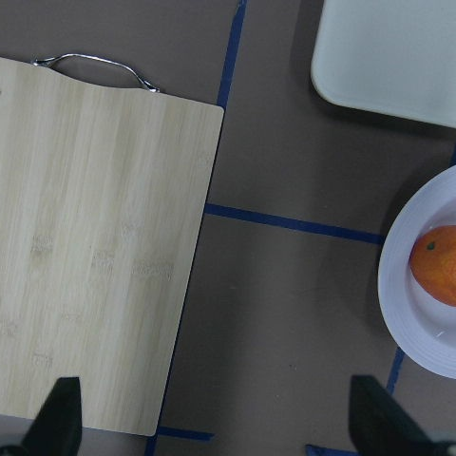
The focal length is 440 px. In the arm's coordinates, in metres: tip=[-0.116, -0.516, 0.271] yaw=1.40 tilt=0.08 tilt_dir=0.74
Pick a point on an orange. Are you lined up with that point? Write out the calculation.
Orange: at (444, 258)
Going straight down, the gripper lands at: (173, 247)
Gap right in the picture ≈ 0.240 m
Gap up in the picture ≈ -0.006 m
Picture right, in the arm's axes = (cos(yaw), sin(yaw)) = (cos(1.40), sin(1.40)) = (0.170, 0.985)
Picture up, in the arm's axes = (-sin(yaw), cos(yaw)) = (-0.985, 0.170)
Move = gap right × picture right + gap up × picture up = 0.240 × (0.170, 0.985) + (-0.006) × (-0.985, 0.170) = (0.047, 0.235) m
Target = tip + move = (-0.116, -0.516) + (0.047, 0.235) = (-0.069, -0.281) m
Distance to move = √(0.047² + 0.235²) = 0.240 m
Lined up (within 0.02 m)? 0.240 ≥ 0.02, so no
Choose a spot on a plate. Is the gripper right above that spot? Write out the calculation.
Plate: at (437, 332)
Going straight down, the gripper lands at: (173, 247)
Gap right in the picture ≈ 0.263 m
Gap up in the picture ≈ -0.091 m
Picture right, in the arm's axes = (cos(yaw), sin(yaw)) = (cos(1.40), sin(1.40)) = (0.170, 0.985)
Picture up, in the arm's axes = (-sin(yaw), cos(yaw)) = (-0.985, 0.170)
Move = gap right × picture right + gap up × picture up = 0.263 × (0.170, 0.985) + (-0.091) × (-0.985, 0.170) = (0.134, 0.244) m
Target = tip + move = (-0.116, -0.516) + (0.134, 0.244) = (0.018, -0.272) m
Distance to move = √(0.134² + 0.244²) = 0.278 m
Lined up (within 0.02 m)? 0.278 ≥ 0.02, so no
